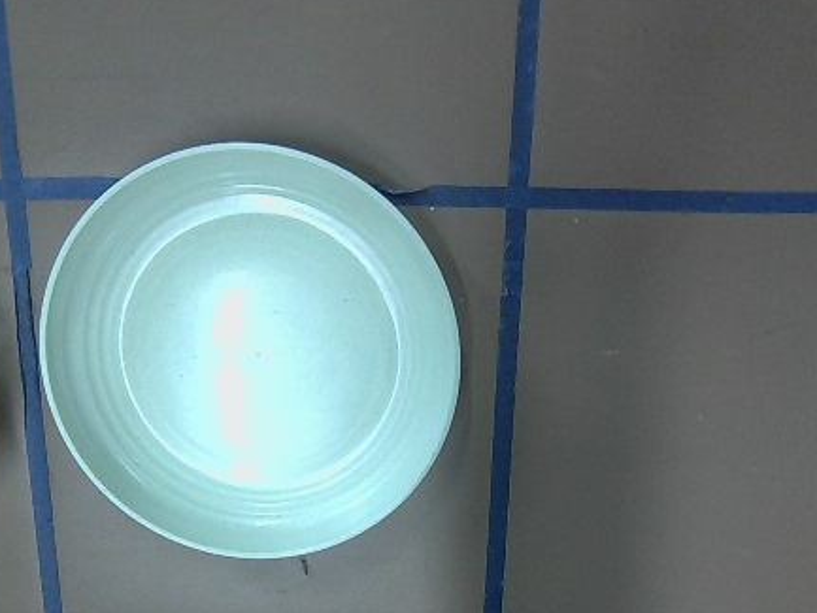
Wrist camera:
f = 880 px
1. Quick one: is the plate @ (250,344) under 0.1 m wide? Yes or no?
no
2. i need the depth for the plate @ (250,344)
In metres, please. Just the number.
0.429
